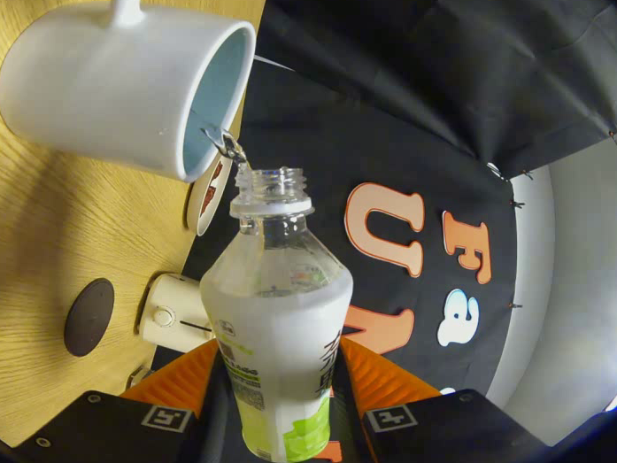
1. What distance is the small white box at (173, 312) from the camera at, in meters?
about 0.347 meters
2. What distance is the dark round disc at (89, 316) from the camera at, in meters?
about 0.201 meters
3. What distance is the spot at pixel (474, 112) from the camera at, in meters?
about 0.863 meters
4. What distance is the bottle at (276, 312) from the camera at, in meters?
about 0.085 meters
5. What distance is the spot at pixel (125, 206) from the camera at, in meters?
about 0.238 meters
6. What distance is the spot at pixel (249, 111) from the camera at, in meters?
about 0.841 meters
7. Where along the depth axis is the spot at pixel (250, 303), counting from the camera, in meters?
about 0.085 meters
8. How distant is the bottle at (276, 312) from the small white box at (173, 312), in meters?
about 0.328 meters
